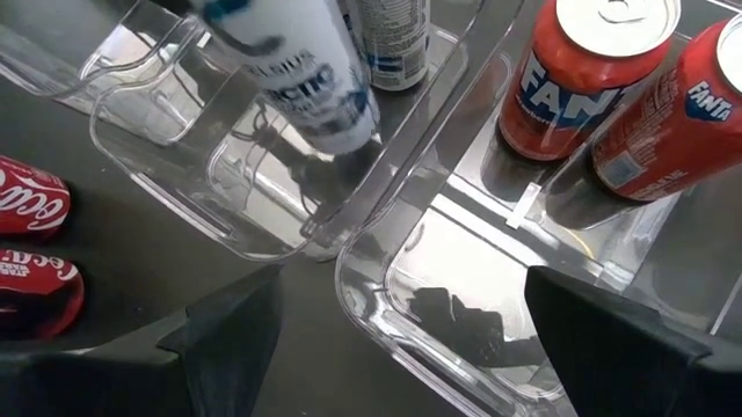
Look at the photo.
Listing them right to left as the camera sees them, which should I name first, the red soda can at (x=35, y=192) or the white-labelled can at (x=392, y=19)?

the white-labelled can

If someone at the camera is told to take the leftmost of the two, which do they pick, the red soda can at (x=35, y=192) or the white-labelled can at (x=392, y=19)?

the red soda can

